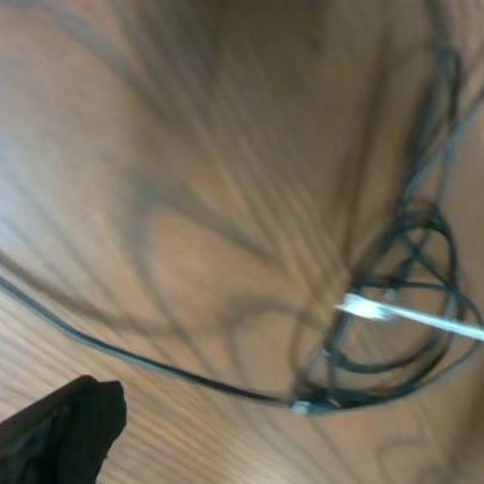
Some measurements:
- From the jaws, how far left or right is the white strip @ (363, 308)? Roughly is fine. Reply in plain English.
- I'd say 5 centimeters right.
- How much further along its pointing direction must the tool tip go to reach the level of the white strip @ (363, 308)? Roughly is fine. Reply in plain English.
- Approx. 20 centimeters.
